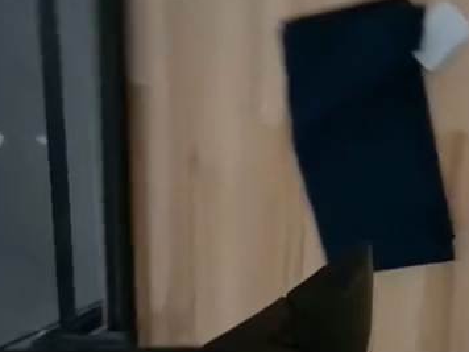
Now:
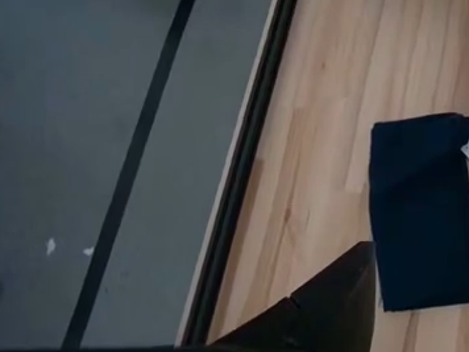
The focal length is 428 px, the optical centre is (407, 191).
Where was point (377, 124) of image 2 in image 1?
[289, 23]
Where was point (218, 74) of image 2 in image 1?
out of view
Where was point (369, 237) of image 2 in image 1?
[301, 188]
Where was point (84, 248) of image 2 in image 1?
[40, 133]
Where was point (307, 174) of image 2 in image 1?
[206, 102]
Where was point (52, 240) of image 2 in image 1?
[1, 127]
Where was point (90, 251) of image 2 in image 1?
[47, 136]
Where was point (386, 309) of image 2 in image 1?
hidden
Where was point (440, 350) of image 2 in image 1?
[403, 315]
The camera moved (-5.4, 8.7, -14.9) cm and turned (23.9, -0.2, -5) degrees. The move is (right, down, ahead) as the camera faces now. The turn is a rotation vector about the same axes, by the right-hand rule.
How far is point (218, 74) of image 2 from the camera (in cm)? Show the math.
Match in image 1: out of view, so can't triangulate
Estimated depth ≈ 170.0 cm
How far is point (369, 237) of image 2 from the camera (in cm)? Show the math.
Match in image 1: (301, 188)
Lens distortion: small
With the camera's turn undone = (301, 188) rotated by (-23.9, 0.2, 5) degrees = (286, 366)
Disparity in y = 366 − 237 = 129 px
Pixels from centre = 366 − 191 = 175 px
Depth = (focal length × move down − pixels from centre × move ahead) ÷ disparity = (428 × 8.7 − 175 × (-14.9)) ÷ 129 = (3723.6 − (-2607.5)) ÷ 129 = 6331.1 ÷ 129 = 49.1 cm
